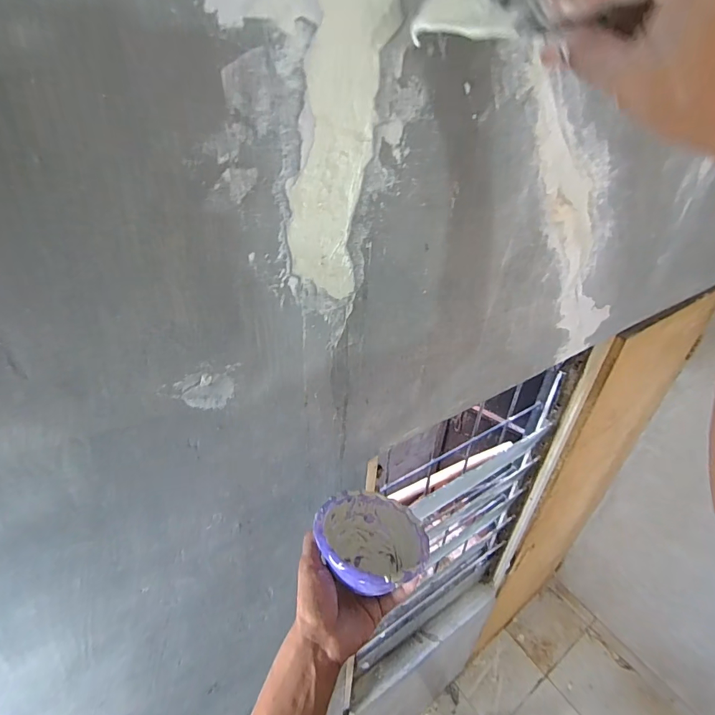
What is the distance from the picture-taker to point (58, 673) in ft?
1.40

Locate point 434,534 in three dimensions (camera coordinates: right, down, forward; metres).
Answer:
(0.242, 0.556, 1.286)

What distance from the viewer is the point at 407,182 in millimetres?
369

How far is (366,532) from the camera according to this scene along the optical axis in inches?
20.28

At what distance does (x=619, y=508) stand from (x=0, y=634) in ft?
7.73

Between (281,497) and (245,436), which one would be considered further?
(281,497)

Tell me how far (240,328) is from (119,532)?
0.740 feet

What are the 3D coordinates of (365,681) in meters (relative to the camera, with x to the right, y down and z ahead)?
(0.025, 0.976, 1.233)

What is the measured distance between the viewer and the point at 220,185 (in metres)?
0.28

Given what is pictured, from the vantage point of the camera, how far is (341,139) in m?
0.31

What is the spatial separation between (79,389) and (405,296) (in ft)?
1.01

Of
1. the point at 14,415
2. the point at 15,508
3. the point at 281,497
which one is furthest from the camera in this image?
the point at 281,497

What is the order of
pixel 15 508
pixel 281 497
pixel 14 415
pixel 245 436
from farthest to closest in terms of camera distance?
pixel 281 497 → pixel 245 436 → pixel 15 508 → pixel 14 415

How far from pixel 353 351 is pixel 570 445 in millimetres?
955

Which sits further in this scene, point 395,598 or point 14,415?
point 395,598

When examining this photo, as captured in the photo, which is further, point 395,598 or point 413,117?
point 395,598

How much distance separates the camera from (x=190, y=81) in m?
0.24

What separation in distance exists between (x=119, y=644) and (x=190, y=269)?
44.3 cm

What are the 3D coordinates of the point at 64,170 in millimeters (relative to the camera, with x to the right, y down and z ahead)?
(-167, -106, 233)

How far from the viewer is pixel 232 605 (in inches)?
21.88

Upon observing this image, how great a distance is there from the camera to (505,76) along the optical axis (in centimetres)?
37.1

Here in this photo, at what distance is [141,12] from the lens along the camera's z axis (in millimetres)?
218

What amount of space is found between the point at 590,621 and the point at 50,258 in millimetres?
2806
